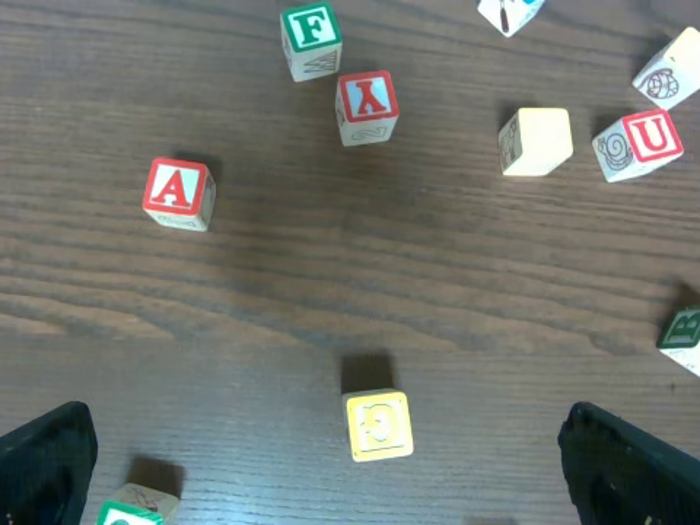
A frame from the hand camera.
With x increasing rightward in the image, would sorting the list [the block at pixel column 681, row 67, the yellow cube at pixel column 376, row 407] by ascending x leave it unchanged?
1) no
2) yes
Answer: 1
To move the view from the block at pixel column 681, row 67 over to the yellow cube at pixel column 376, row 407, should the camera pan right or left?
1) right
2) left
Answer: 2
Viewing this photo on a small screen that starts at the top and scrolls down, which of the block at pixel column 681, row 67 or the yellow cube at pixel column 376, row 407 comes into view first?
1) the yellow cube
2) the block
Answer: 2
